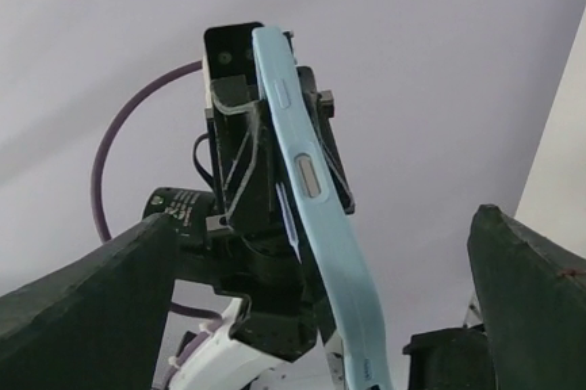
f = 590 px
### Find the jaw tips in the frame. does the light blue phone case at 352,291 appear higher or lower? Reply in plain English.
In the frame, the light blue phone case at 352,291 appears lower than the jaw tips.

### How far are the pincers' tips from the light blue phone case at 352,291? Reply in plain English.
The gap from the gripper tips to the light blue phone case at 352,291 is around 2.0 centimeters.

